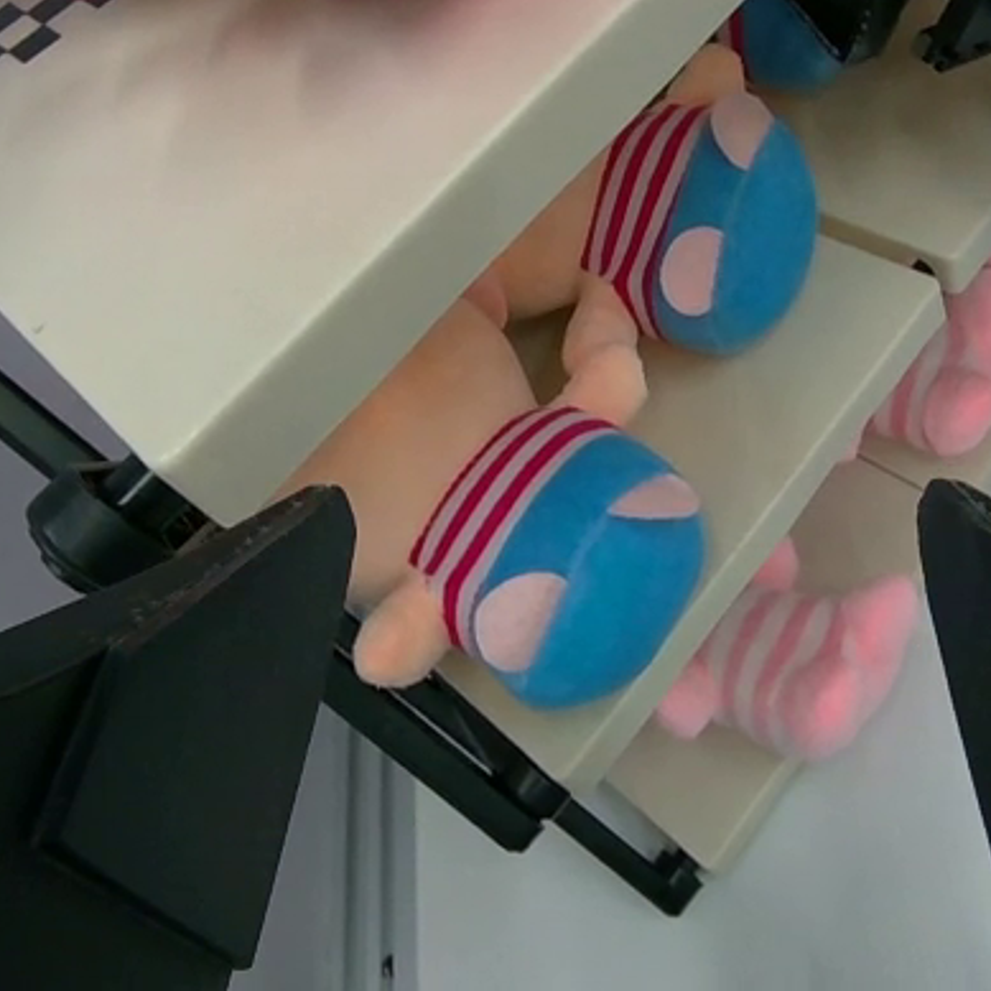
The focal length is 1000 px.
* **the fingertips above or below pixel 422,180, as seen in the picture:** below
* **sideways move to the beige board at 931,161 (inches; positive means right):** 4.8
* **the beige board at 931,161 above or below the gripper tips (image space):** above
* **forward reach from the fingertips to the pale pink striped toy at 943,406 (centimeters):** 23.4
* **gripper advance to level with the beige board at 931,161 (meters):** 0.252
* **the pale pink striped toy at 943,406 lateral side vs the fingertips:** right
